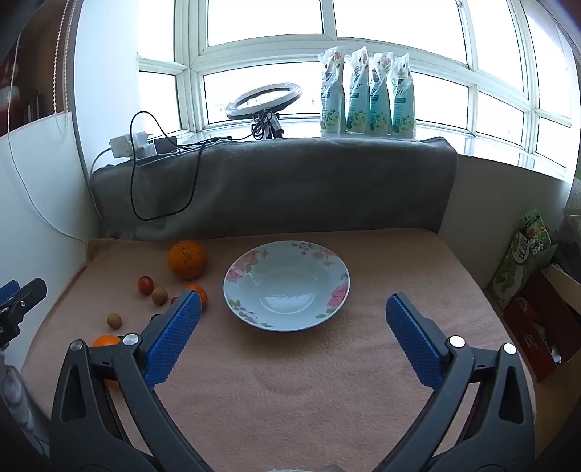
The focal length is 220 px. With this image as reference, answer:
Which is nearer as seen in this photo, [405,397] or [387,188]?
[405,397]

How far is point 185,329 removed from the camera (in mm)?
86

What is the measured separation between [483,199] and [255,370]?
0.57 meters

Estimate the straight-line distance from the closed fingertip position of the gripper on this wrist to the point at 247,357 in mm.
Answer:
164

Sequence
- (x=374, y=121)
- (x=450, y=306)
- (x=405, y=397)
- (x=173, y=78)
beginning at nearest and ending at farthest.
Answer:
1. (x=405, y=397)
2. (x=450, y=306)
3. (x=374, y=121)
4. (x=173, y=78)

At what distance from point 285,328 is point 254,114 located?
0.53 meters

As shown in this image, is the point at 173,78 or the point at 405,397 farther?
the point at 173,78

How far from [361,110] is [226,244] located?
431 mm

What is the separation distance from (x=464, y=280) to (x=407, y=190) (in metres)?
0.20

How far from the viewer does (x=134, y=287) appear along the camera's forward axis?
0.33 metres

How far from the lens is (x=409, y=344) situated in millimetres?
77

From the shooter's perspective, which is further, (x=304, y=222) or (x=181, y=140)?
(x=181, y=140)

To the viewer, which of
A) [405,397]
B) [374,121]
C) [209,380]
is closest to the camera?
[405,397]

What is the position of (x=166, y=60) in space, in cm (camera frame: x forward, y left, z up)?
(62.6, 53.4, 71.4)

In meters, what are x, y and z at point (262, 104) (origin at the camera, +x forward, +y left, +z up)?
(0.539, 0.081, 0.342)

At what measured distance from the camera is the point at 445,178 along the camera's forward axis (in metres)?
0.35

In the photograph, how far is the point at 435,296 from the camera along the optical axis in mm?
279

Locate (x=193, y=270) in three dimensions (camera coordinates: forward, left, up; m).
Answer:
(0.340, 0.164, -0.068)

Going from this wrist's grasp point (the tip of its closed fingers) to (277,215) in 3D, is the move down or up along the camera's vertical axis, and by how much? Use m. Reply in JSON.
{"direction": "up", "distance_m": 0.061}

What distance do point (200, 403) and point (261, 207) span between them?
0.32 metres

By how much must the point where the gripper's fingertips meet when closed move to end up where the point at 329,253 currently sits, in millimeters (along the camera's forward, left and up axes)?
(219, -57, -2)

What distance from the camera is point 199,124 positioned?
0.99 meters

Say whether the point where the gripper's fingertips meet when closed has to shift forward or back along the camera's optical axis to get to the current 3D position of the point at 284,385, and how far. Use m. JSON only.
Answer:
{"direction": "forward", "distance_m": 0.068}

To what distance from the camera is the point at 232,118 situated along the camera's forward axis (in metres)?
0.59

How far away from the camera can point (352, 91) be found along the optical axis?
0.46m

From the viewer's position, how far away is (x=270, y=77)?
36.93 inches

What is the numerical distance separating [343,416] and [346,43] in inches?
49.19
